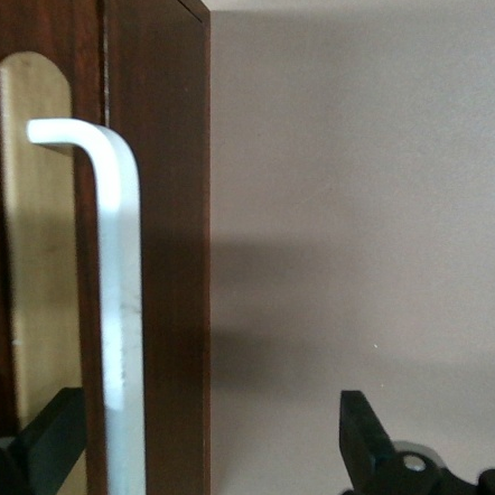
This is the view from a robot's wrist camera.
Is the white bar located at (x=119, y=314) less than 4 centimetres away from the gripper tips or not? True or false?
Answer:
False.
